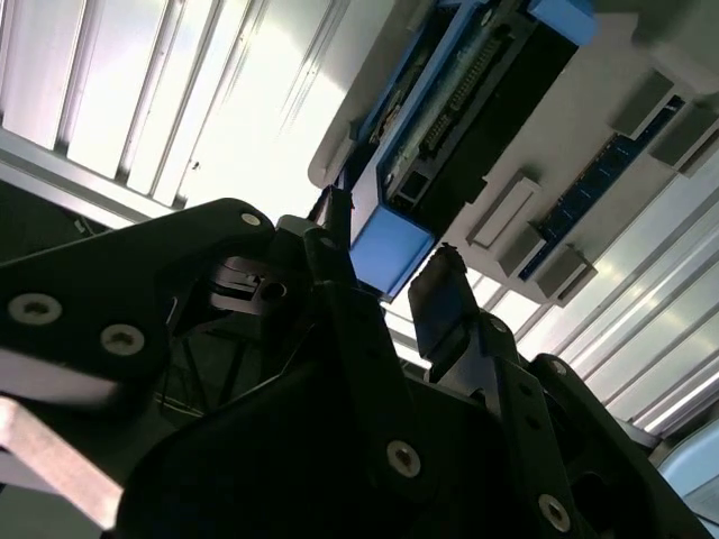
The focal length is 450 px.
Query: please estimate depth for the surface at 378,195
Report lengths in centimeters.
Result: The depth is 14.3 centimeters.
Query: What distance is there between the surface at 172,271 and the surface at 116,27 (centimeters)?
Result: Straight line: 24.2 centimeters.
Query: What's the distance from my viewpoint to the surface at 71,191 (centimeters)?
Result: Somewhere near 30.0 centimeters.
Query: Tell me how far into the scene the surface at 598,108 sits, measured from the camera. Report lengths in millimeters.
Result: The depth is 266 millimeters.
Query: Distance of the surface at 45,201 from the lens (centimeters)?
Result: Somewhere near 31.9 centimeters.
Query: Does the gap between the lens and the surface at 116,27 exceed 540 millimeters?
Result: Nope.
